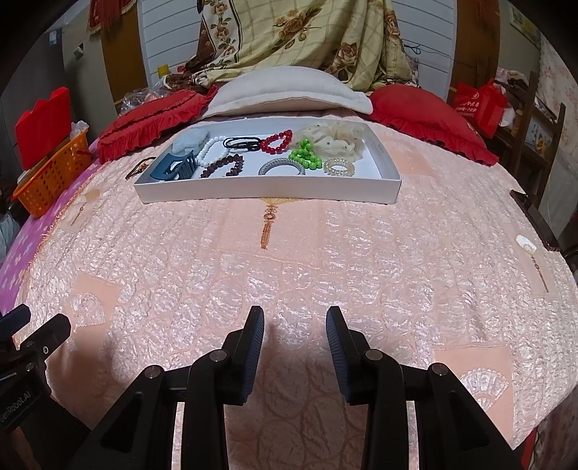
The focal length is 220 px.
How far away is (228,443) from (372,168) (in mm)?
347

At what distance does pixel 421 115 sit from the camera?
0.38 meters

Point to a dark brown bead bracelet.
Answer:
(224, 166)

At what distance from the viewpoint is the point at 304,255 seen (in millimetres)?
195

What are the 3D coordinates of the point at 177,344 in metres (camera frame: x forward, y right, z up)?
(0.145, -0.086, -0.067)

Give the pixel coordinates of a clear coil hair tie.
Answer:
[339,167]

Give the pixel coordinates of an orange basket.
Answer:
(50, 181)

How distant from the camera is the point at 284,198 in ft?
0.81

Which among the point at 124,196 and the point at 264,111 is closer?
the point at 124,196

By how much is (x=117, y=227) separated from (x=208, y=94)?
43.3cm

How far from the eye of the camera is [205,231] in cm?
21.7

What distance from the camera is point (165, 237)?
214mm

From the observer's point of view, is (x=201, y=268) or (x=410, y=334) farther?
(x=201, y=268)

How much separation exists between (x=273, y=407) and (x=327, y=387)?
37 millimetres

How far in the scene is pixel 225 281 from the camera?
0.590 ft

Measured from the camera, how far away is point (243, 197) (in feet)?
0.81

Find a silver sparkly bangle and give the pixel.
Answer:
(281, 167)

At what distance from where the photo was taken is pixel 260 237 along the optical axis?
0.688 feet

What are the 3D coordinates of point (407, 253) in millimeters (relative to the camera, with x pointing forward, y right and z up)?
(193, 111, 2)

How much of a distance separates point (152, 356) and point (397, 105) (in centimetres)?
64.2

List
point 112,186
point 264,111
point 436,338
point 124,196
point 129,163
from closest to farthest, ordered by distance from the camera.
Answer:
point 436,338, point 124,196, point 112,186, point 129,163, point 264,111

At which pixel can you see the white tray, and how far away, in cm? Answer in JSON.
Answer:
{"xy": [267, 192], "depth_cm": 24.1}

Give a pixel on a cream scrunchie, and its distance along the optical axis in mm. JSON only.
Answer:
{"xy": [335, 139], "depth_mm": 306}
